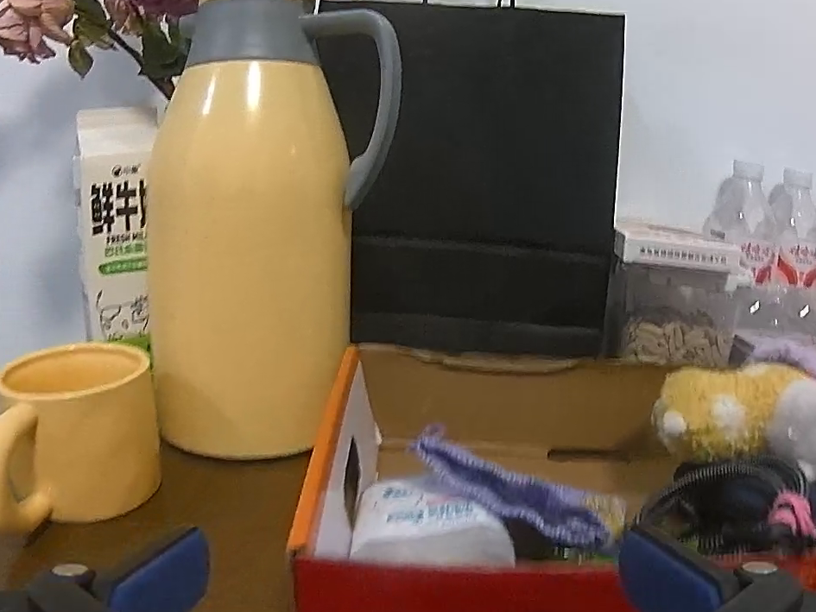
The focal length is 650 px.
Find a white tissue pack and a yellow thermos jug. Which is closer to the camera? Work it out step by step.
White tissue pack: pixel (429, 526), depth ≈ 25.3 cm
Yellow thermos jug: pixel (256, 228), depth ≈ 36.6 cm
Comparison: 25.3 < 36.6
Answer: white tissue pack
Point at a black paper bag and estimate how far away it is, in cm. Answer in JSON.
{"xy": [490, 176], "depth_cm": 50.2}
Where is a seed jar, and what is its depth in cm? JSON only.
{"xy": [675, 306], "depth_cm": 50.8}
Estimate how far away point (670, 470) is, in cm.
41.1
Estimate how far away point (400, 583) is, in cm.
19.5
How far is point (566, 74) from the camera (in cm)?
46.5
